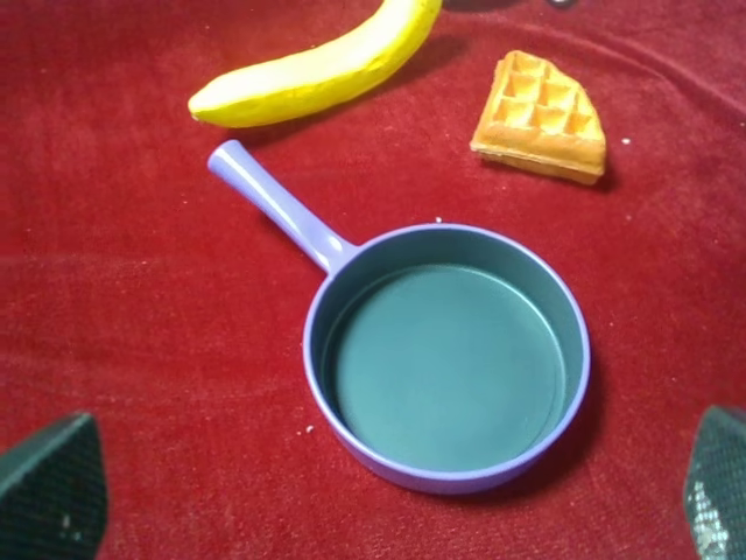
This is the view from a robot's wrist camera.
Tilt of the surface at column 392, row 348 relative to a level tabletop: 1 deg
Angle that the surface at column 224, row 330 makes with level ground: 0 deg
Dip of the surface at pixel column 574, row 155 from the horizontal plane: 69 deg
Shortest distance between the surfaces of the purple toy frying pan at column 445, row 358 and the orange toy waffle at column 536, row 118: 72 millimeters
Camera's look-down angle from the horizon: 58 deg
